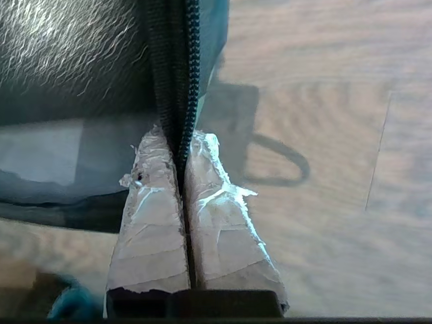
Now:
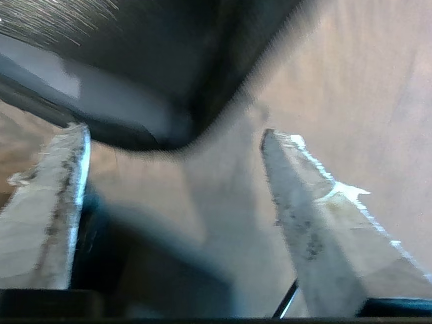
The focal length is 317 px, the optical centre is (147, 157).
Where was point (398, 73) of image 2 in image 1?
[356, 178]
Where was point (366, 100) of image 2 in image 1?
[330, 202]
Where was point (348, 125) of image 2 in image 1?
[317, 225]
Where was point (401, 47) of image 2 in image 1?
[352, 154]
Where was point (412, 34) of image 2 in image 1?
[360, 143]
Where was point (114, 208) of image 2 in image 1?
[100, 300]
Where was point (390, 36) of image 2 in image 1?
[337, 145]
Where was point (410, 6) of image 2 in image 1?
[350, 119]
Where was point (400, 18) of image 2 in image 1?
[343, 130]
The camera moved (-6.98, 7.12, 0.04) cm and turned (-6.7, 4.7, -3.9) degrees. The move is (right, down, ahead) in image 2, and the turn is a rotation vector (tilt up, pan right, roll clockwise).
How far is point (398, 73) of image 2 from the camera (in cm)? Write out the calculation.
In image 1: (356, 178)
Lens distortion: too large to triangulate
Depth: about 27.4 cm
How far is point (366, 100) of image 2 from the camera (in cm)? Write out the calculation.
In image 1: (330, 202)
Lens distortion: too large to triangulate
Depth: about 29.4 cm
